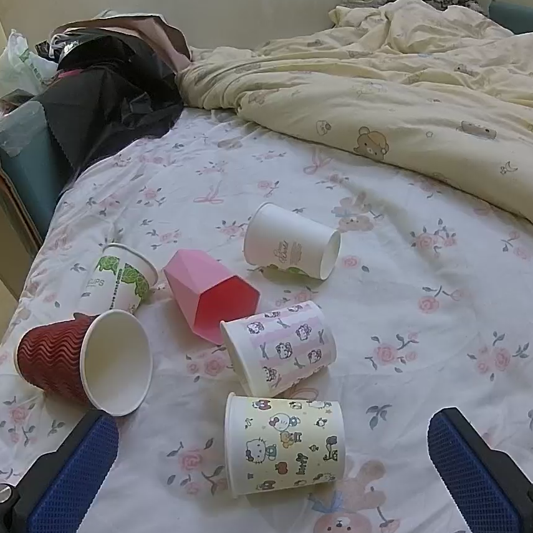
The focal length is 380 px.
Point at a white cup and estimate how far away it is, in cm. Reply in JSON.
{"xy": [282, 239], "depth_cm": 36.7}
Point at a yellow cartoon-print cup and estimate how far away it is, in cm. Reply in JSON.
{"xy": [279, 441], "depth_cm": 21.3}
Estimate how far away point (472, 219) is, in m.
0.385
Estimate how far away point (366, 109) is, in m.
0.509
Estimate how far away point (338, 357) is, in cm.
31.3
